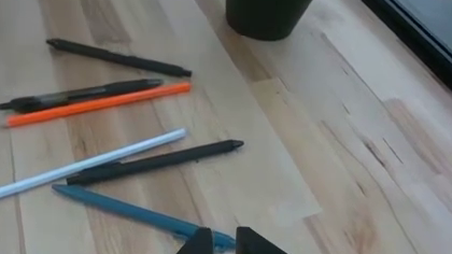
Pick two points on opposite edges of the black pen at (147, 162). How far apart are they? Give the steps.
Physical size ≈ 14.5 cm
Edge pixels: (67, 181), (242, 141)
Size in pixels = sqrt((242 - 67)^2 + (181 - 141)^2) = 180 px
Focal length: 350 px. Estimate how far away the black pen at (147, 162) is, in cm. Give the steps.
Depth = focal length * physical size / size in pixels = 350 * 14.5 / 180 = 28.2 cm
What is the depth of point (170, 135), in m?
0.295
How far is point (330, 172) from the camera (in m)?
0.301
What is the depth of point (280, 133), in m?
0.318
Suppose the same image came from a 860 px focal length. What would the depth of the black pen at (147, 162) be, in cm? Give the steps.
Depth = focal length * physical size / size in pixels = 860 * 14.5 / 180 = 69.3 cm
